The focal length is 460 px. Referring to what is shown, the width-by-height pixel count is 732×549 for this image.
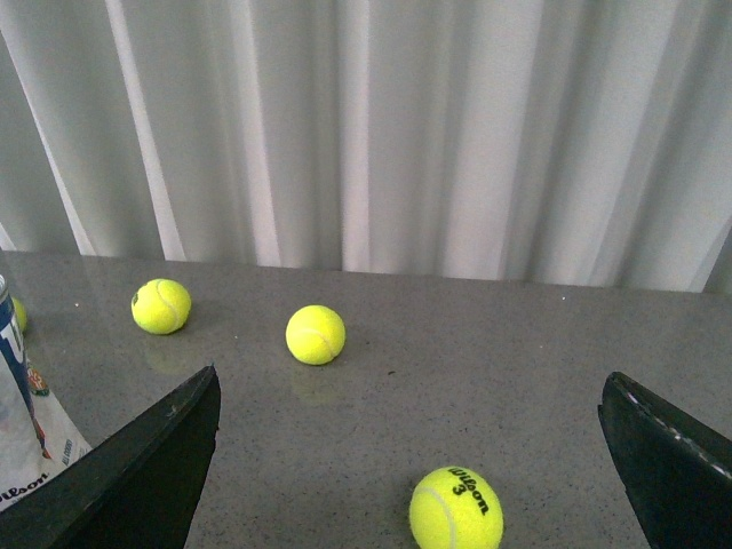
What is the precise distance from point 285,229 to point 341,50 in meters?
0.264

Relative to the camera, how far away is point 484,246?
27.38 inches

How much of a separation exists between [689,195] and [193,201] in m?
0.720

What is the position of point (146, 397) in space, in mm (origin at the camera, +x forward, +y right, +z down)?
(480, -233, 125)

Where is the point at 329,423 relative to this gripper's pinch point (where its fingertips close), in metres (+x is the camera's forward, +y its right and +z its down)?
(0.353, -0.044, 0.121)

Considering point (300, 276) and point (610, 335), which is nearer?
point (610, 335)

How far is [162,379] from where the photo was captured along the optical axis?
50.5 cm

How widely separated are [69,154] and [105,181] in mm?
60

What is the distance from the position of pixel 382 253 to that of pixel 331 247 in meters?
0.085

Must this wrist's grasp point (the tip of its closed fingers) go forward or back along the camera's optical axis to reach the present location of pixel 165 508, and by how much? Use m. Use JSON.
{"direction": "back", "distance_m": 0.022}

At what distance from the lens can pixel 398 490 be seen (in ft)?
1.284

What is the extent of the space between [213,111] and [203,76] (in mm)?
47

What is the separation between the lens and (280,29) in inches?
21.83

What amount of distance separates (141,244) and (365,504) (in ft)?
1.977

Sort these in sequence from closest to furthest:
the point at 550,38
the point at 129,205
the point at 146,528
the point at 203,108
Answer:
the point at 146,528
the point at 550,38
the point at 203,108
the point at 129,205

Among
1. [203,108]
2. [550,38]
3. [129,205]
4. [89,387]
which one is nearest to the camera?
[89,387]

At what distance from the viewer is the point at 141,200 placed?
28.48 inches

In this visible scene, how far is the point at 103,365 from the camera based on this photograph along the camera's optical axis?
521 mm

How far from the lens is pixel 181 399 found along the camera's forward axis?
3.34 inches

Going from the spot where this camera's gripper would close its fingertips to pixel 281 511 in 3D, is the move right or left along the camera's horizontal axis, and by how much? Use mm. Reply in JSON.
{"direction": "left", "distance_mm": 77}

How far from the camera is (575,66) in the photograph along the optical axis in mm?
571

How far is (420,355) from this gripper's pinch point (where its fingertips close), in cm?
45.8

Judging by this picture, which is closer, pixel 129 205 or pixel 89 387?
pixel 89 387

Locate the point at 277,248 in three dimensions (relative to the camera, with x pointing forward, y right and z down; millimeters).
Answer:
(722, -141, -50)

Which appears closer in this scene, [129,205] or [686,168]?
[686,168]

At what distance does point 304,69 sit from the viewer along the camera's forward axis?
1.924 feet

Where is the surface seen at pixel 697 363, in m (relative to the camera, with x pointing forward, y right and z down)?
(0.550, 0.403, 0.101)
